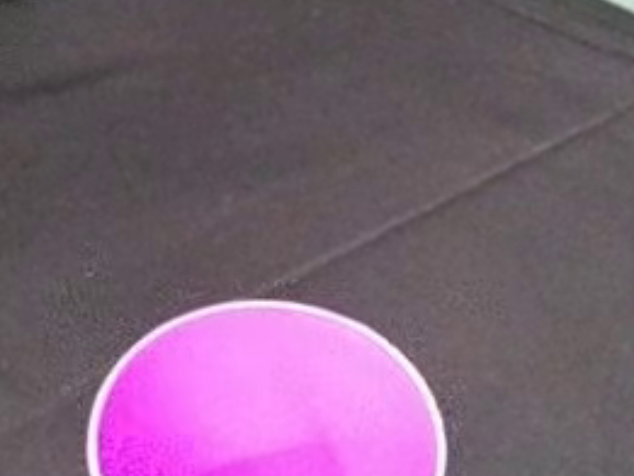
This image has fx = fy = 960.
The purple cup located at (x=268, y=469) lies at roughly 217 mm from the camera.
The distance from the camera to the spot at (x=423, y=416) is 178 mm.
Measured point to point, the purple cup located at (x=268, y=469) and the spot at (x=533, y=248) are 156 mm apart.
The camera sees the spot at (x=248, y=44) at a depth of 434 mm.
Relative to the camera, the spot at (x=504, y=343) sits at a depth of 304 mm.
